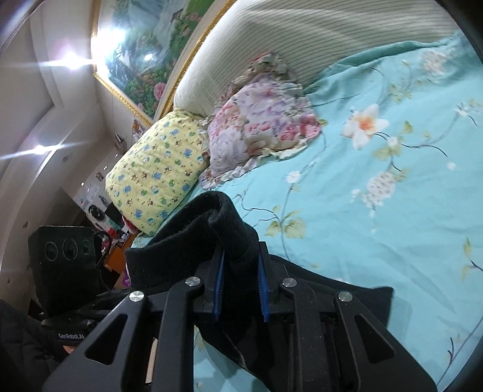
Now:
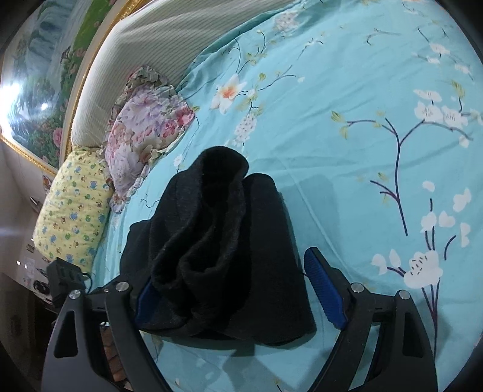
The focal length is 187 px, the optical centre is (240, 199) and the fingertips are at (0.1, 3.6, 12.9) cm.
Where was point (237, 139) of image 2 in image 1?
[368, 196]
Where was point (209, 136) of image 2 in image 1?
[337, 170]
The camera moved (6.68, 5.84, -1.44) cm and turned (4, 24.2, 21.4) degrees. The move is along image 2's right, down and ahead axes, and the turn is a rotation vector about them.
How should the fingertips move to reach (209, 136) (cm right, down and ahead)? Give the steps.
Same point in image 1: (337, 170)
Lens distortion: noticeable, but triangulation still works here
With the camera's turn undone = (337, 170) rotated by (-4, -24.2, -21.4) degrees = (239, 169)
Shift in y = 169 - 136 = 33 px
Pixels from centre = 169 - 199 = -30 px
Depth = (focal length · move down - pixels from centre · move ahead) / shift = (187 · 5.84 - (-30) · (-1.44)) / 33 = (1092.08 - 43.2) / 33 = 1048.88 / 33 = 31.8 cm
Right of the camera ≈ -5.6 cm
Down from the camera ≈ -11.5 cm
From the fingertips = (right, down, depth) - fingertips = (-5.6, -11.5, 31.8) - (0.1, 3.6, 12.9) = (-5.7, -15.1, 18.9) cm
Would closing now pinch that exact spot? no
